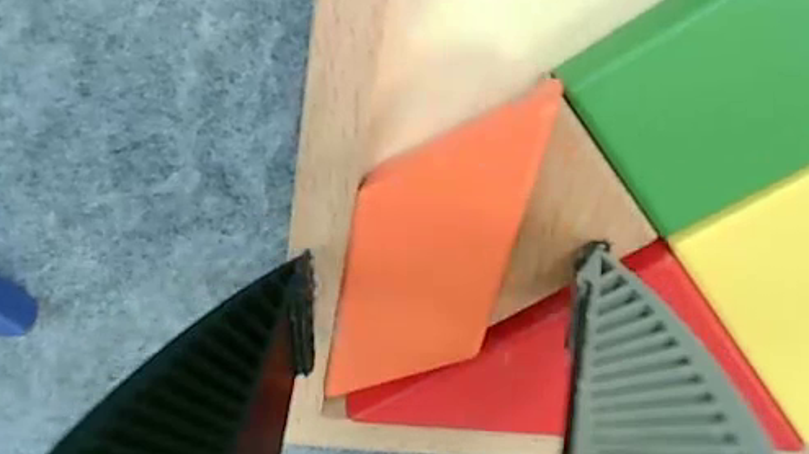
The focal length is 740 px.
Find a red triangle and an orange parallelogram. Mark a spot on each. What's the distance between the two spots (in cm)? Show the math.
Red triangle: pixel (518, 374), depth: about 13.8 cm
Orange parallelogram: pixel (445, 237), depth: about 12.1 cm
Offset in the image plane: about 3.1 cm
Depth offset = 13.8 - 12.1 = 1.7 cm
Total distance = sqrt(offset in the image plane^2 + depth offset^2) = sqrt(3.1^2 + 1.7^2) = 3.5 cm
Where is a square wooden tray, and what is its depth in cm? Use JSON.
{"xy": [340, 72], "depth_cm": 10.5}
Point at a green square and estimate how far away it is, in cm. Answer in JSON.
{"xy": [723, 79], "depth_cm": 10.5}
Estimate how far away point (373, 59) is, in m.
0.104
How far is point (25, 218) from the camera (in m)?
0.128
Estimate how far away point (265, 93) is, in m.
0.115
